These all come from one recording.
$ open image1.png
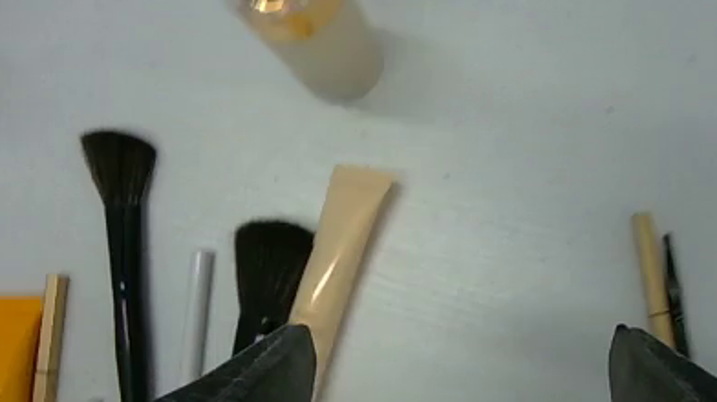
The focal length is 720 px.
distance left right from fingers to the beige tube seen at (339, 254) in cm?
Probably 5 cm to the left.
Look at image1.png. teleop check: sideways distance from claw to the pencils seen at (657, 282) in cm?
Estimate: 7 cm to the right.
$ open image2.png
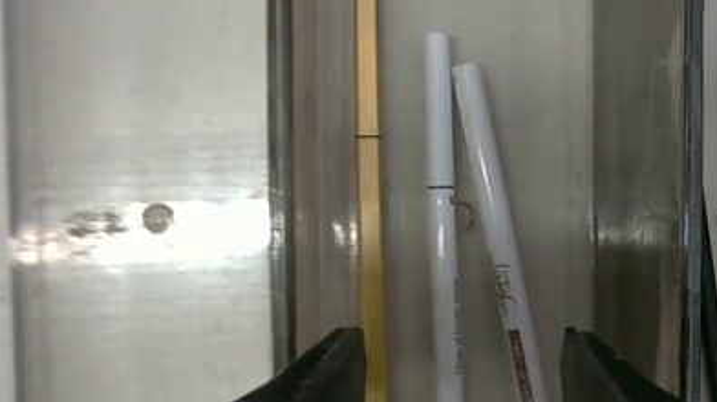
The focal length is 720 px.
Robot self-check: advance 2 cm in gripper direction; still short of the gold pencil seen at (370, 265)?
Yep.
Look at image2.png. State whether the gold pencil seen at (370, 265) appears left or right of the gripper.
It's left for the gold pencil seen at (370, 265).
